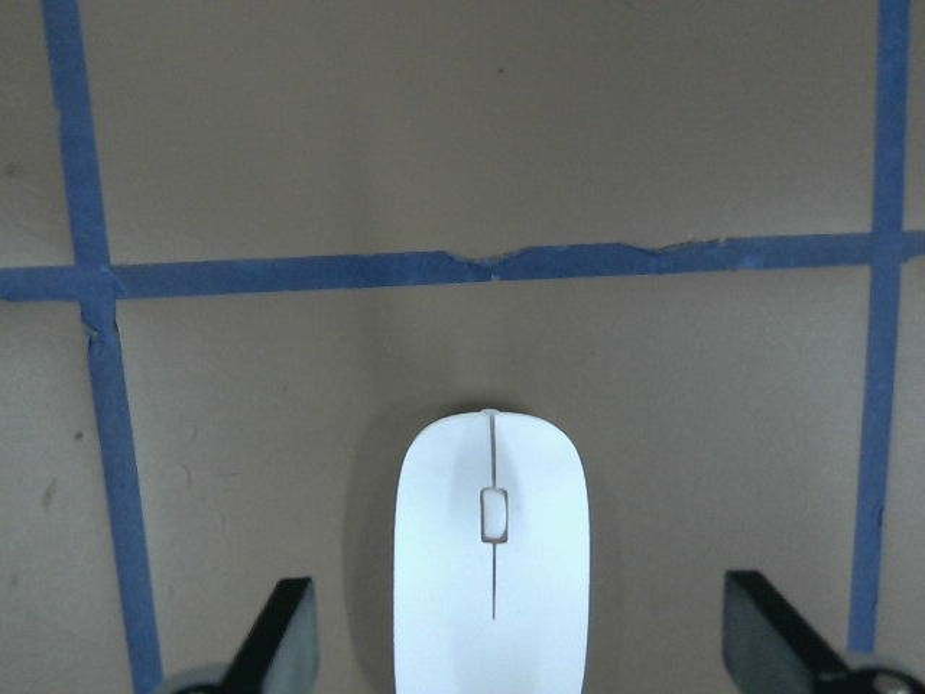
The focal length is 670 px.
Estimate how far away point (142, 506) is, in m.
0.21
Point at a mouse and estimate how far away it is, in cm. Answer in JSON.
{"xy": [493, 527], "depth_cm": 19.4}
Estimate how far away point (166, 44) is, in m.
0.19
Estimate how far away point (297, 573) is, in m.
0.22
